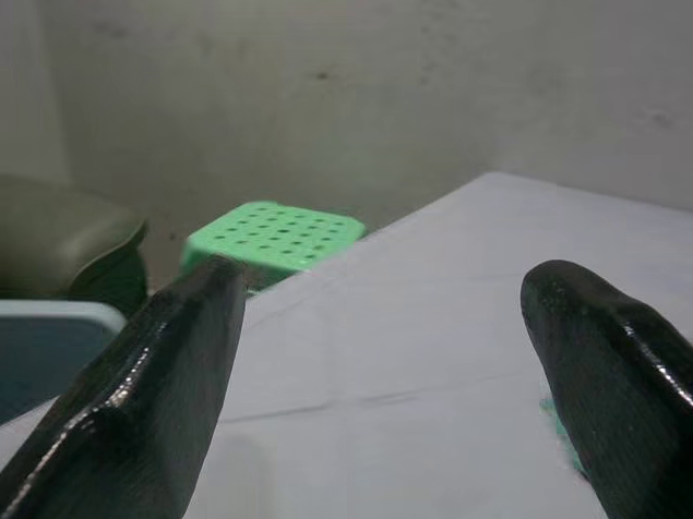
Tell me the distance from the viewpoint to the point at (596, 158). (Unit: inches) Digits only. 32.6
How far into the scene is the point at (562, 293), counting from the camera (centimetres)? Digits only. 8.6
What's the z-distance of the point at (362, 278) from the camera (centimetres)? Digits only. 32.1
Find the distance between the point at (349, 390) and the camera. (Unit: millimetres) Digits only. 210
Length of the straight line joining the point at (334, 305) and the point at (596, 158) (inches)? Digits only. 29.8
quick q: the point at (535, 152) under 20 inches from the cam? no
